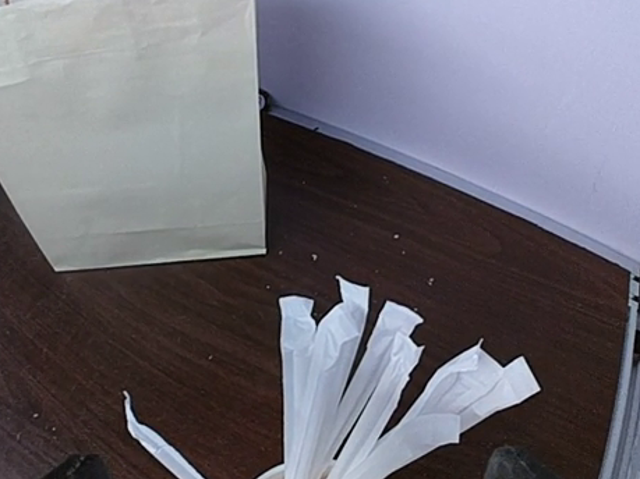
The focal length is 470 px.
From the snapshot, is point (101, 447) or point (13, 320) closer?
point (101, 447)

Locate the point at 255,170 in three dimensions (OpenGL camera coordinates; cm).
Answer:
(-4.8, 5.2, -35.1)

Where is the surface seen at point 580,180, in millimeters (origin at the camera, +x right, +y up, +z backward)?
(286, 63, -463)

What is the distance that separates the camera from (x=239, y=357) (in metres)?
0.38

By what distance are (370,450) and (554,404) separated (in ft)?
0.90

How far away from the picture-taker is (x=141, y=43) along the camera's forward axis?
0.25 meters

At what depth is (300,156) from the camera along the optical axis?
1.731ft

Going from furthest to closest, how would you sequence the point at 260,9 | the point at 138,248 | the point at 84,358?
1. the point at 260,9
2. the point at 138,248
3. the point at 84,358

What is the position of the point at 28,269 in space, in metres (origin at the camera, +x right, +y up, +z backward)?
(-0.291, -0.031, -0.411)

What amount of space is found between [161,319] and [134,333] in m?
0.03

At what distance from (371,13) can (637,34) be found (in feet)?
0.87

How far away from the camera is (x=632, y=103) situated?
1.231 ft

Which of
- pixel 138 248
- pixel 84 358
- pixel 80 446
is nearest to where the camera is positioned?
pixel 80 446

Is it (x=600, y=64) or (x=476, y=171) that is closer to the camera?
(x=600, y=64)

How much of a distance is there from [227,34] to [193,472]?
0.23 meters

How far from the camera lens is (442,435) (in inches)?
6.02

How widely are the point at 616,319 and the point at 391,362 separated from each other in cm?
39.5

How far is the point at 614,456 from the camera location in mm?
343

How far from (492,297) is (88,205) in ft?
1.23

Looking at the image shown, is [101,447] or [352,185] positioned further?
[352,185]

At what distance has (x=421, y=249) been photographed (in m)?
0.46

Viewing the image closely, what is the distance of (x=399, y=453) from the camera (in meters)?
0.17

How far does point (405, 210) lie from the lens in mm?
491
